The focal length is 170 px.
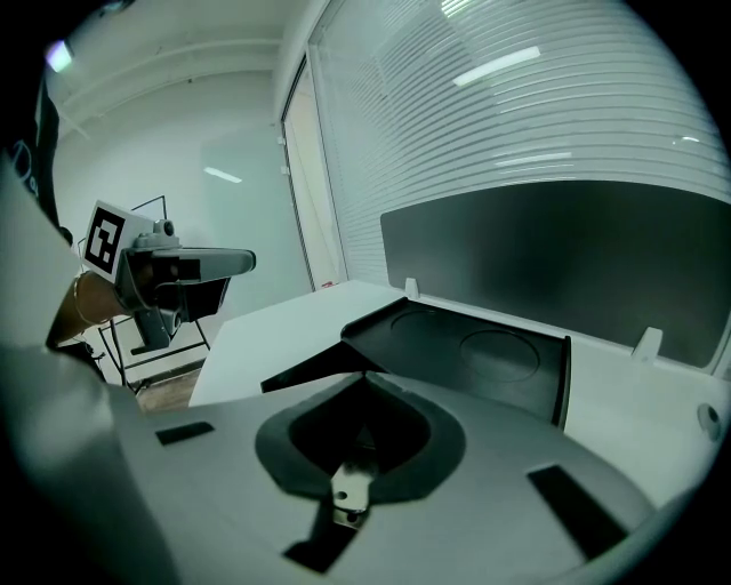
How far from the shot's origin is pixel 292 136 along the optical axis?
132.6cm

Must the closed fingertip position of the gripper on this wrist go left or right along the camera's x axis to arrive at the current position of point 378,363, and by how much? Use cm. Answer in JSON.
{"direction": "right", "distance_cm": 2.2}

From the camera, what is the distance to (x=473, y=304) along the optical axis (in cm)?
34.2

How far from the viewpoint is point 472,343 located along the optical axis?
0.544 ft

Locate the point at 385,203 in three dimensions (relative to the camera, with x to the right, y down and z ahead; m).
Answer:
(0.070, -0.277, 0.527)

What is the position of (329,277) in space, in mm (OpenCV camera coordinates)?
(-414, -139, 2033)

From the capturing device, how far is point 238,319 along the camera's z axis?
58.3cm

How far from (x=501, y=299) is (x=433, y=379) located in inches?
10.39

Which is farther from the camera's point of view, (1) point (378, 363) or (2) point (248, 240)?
(2) point (248, 240)

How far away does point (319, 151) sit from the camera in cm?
73.6

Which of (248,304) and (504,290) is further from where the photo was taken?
(248,304)

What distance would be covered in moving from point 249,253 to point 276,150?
1846 millimetres

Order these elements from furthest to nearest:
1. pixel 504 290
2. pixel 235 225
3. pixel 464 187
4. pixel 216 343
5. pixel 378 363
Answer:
pixel 235 225 > pixel 216 343 > pixel 464 187 > pixel 504 290 > pixel 378 363

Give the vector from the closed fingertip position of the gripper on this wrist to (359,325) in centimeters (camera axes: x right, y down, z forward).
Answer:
(0.0, 0.0, 14.0)

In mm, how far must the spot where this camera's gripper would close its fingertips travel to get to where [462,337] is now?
141

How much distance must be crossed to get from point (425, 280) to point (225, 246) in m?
1.686

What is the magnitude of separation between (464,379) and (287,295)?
1.708 m

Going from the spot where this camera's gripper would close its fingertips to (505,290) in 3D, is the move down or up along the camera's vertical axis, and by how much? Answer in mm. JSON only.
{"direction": "up", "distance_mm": 49}

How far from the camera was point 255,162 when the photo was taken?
4.026ft

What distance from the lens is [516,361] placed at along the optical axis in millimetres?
123

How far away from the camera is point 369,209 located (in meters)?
0.602

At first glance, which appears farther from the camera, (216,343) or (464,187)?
(216,343)

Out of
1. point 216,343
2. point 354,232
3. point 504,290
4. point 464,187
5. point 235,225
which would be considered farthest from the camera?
point 235,225

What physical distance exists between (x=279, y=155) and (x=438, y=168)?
1688 millimetres

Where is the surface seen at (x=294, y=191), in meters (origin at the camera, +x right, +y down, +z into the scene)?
(-0.665, -0.927, 1.445)

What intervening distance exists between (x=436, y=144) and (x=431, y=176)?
0.080 metres

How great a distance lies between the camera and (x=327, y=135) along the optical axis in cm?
66.4
